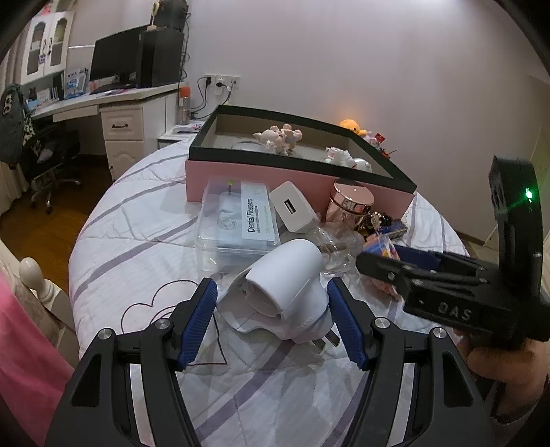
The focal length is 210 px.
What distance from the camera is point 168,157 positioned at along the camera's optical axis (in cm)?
26.5

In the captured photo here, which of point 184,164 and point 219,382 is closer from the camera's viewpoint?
point 219,382

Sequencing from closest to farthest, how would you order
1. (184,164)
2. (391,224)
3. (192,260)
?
(192,260) → (391,224) → (184,164)

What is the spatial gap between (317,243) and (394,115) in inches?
60.18

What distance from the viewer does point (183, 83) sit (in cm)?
106.7

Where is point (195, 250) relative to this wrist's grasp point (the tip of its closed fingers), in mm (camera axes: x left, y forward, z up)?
(59, 29, 16)

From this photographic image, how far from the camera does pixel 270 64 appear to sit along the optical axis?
104.6cm

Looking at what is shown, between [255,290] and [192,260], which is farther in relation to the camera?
[192,260]

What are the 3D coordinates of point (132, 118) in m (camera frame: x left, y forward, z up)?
(0.685, 0.789, 0.535)

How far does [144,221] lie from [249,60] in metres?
1.35

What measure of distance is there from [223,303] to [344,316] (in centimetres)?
6.8

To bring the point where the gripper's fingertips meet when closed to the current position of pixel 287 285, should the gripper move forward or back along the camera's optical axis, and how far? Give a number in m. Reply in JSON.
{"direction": "back", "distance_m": 0.041}

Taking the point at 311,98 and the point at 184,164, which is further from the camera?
the point at 311,98

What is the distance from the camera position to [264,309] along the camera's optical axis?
101 millimetres

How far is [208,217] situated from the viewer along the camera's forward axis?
0.499ft

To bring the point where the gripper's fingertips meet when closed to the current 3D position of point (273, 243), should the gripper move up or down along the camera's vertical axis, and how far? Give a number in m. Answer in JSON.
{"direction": "up", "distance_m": 0.023}

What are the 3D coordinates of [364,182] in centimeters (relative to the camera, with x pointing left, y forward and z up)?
(-10.6, 21.7, 4.9)

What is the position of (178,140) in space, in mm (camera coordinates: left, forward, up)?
(504, 1020, 475)

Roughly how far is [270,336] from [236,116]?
37.2cm

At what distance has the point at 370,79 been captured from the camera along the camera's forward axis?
1034 mm

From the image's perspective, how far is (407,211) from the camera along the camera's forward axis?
293 mm

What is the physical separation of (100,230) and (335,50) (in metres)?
1.48

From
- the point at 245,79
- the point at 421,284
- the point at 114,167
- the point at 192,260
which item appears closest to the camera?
the point at 421,284

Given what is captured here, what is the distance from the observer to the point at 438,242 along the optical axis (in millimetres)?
243

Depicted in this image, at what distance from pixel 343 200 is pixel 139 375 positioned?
0.679ft

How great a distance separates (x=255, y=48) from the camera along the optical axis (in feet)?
3.19

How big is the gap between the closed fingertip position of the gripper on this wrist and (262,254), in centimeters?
2.2
